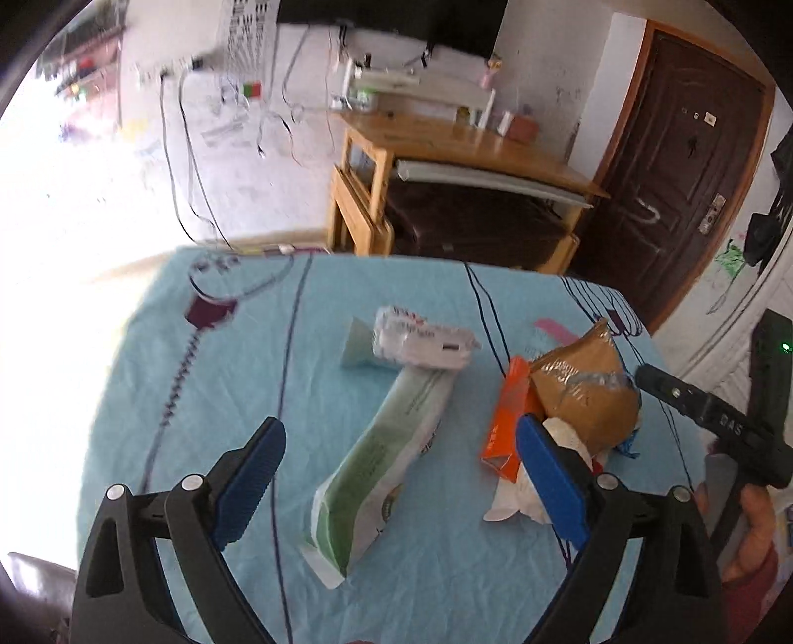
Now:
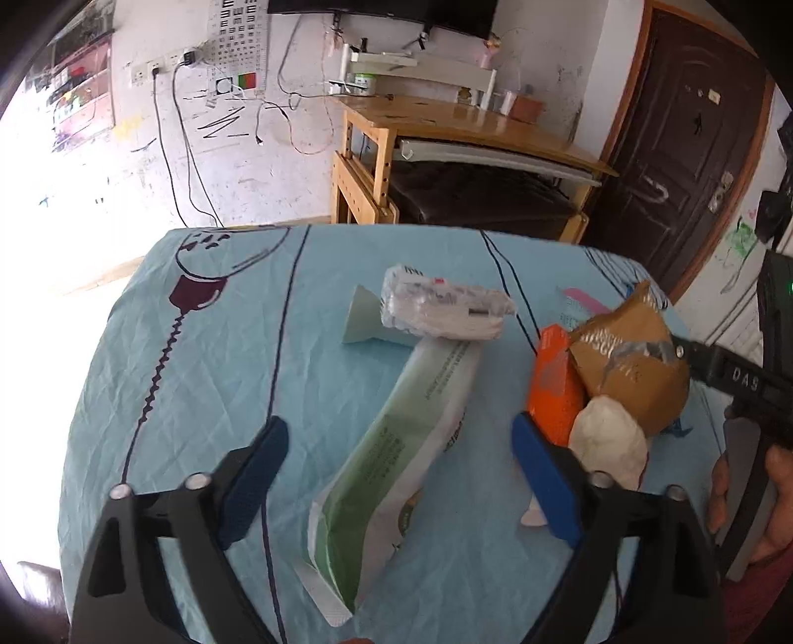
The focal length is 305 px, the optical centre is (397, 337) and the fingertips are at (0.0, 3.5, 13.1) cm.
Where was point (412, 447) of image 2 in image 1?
[394, 453]
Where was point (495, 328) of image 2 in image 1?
[464, 360]
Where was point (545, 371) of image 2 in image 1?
[510, 394]
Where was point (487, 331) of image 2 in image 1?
[458, 362]
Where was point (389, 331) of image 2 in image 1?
[379, 359]
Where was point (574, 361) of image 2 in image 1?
[534, 387]
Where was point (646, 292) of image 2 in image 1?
[603, 328]
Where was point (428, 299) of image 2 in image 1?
[411, 336]
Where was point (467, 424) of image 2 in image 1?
[440, 435]
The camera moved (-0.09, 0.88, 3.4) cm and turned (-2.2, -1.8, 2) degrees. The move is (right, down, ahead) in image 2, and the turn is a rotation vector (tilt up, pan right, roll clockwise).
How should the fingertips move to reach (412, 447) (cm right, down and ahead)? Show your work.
Same point in image 1: (394, 453)
Lens distortion: small
Without the rotation = (394, 453) rotated by (2.2, 1.8, -2) degrees = (407, 440)
Parallax in y = 440 − 447 = -7 px, too small to triangulate
Estimated depth ≈ 11.1 cm
Right of the camera ≈ 0.6 cm
Down from the camera ≈ 4.2 cm
Offset = (right, down, depth) − fingertips = (0.6, 4.2, 11.1) − (0.0, 3.5, 13.1) = (0.6, 0.7, -2.0) cm
Would closing now pinch that exact spot? yes
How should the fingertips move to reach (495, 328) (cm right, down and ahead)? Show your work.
Same point in image 1: (464, 360)
Lens distortion: too large to triangulate
Estimated depth ≈ 13.0 cm
Right of the camera = (x − centre x) × depth ÷ focal length = (495 − 397) × 13.0 ÷ 305 = 4.2 cm
Down from the camera = (y − centre y) × depth ÷ focal length = (328 − 337) × 13.0 ÷ 305 = -0.4 cm
Offset = (right, down, depth) − fingertips = (4.2, -0.4, 13.0) − (0.0, 3.5, 13.1) = (4.2, -3.9, -0.1) cm
Would closing now pinch that exact spot? no
